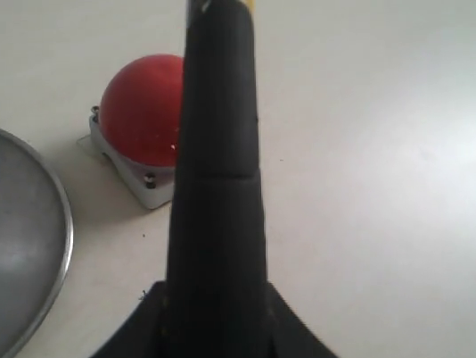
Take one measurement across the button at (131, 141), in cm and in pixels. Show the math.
True size ≈ 8.7 cm
Edges: (127, 187), (140, 58)
Size in pixels = sqrt((140 - 127)^2 + (187 - 58)^2) = 130 px
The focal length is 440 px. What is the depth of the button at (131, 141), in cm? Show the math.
Distance = focal length * true size / size in pixels = 440 * 8.7 / 130 = 29.4 cm
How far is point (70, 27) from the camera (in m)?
0.41
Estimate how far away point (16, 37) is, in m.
0.39
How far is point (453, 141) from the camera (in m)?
0.40
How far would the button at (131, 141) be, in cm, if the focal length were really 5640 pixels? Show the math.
Distance = focal length * true size / size in pixels = 5640 * 8.7 / 130 = 377.4 cm
